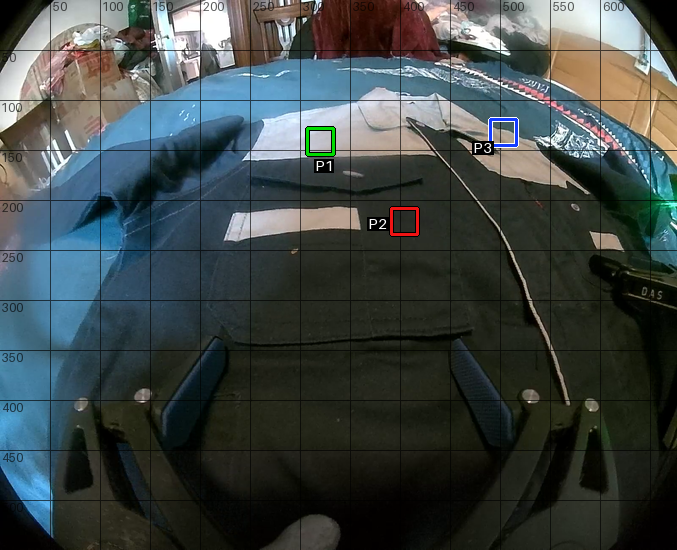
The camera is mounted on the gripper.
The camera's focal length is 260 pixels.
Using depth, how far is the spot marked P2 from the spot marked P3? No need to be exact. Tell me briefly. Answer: Around 32 centimetres.
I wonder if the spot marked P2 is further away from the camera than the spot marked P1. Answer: No
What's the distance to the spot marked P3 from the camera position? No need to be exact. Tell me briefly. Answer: Around 29 centimetres.
